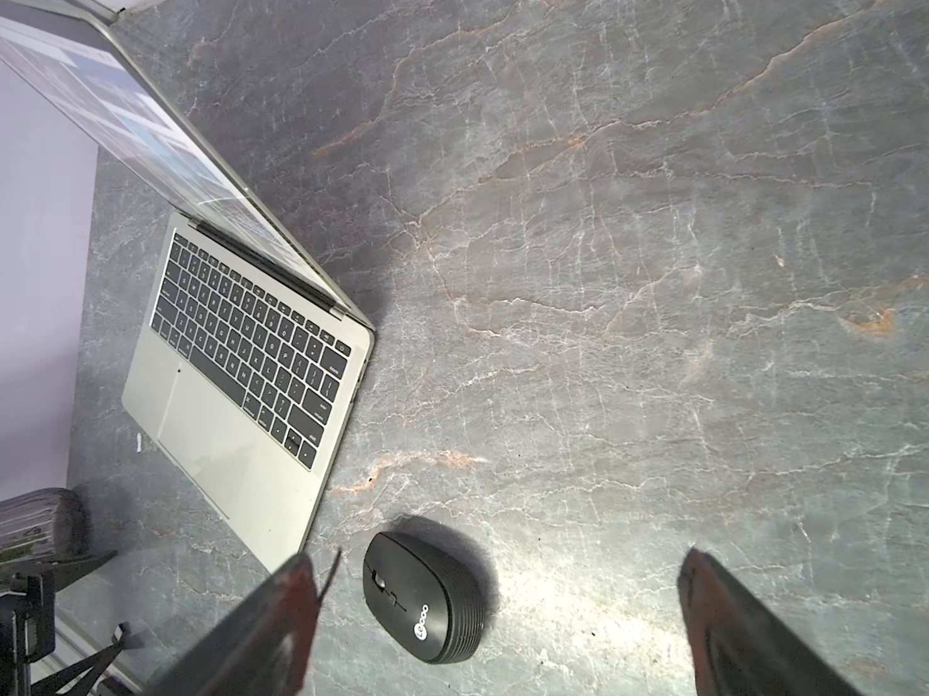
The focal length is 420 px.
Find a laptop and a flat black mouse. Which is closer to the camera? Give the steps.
Laptop: pixel (242, 380), depth ≈ 38.6 cm
Flat black mouse: pixel (425, 597), depth ≈ 26.4 cm
Comparison: 26.4 < 38.6
Closer: flat black mouse
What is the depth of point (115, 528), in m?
0.482
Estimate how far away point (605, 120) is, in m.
0.259
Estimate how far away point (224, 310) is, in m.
0.403
